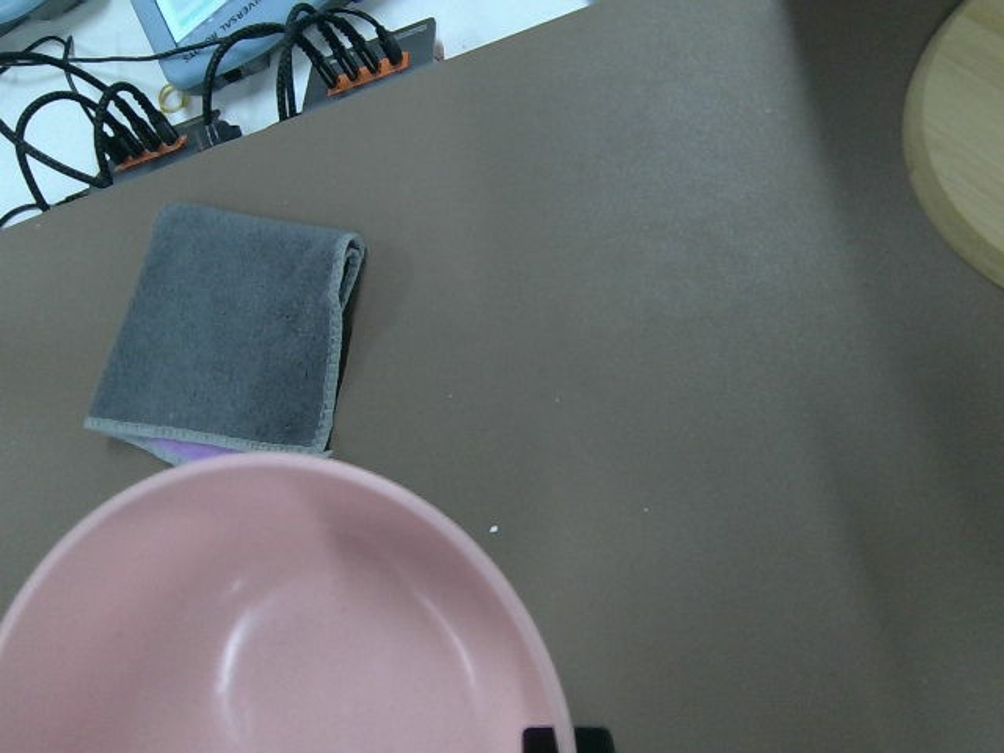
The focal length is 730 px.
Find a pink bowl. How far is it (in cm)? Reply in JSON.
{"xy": [253, 603], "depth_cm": 19.5}
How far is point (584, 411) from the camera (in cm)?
29.7
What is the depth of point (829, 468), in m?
0.264
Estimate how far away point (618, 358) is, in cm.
29.7
